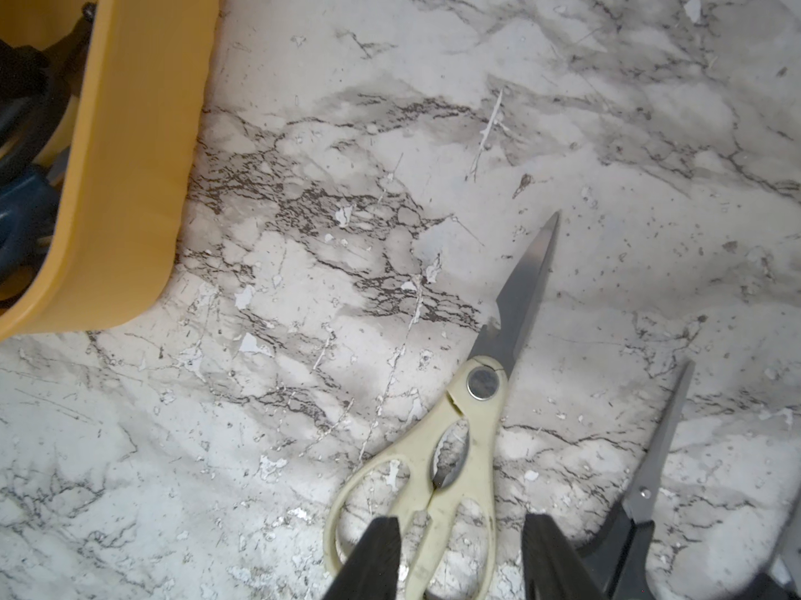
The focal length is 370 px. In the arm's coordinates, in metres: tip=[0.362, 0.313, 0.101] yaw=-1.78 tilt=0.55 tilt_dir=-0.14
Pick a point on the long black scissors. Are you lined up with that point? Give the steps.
Long black scissors: at (616, 552)
Going straight down, the gripper lands at: (459, 458)
Error right in the picture ≈ 0.074 m
Error up in the picture ≈ -0.039 m
Picture right, in the arm's axes = (cos(yaw), sin(yaw)) = (cos(-1.78), sin(-1.78)) = (-0.208, -0.978)
Picture up, in the arm's axes = (-sin(yaw), cos(yaw)) = (0.978, -0.208)
Move = error right × picture right + error up × picture up = 0.074 × (-0.208, -0.978) + (-0.039) × (0.978, -0.208) = (-0.054, -0.064) m
Goal = tip + move = (0.362, 0.313) + (-0.054, -0.064) = (0.308, 0.249) m
Length of the move = √((-0.054)² + (-0.064)²) = 0.084 m
Lined up (within 0.02 m)? 0.084 ≥ 0.02, so no
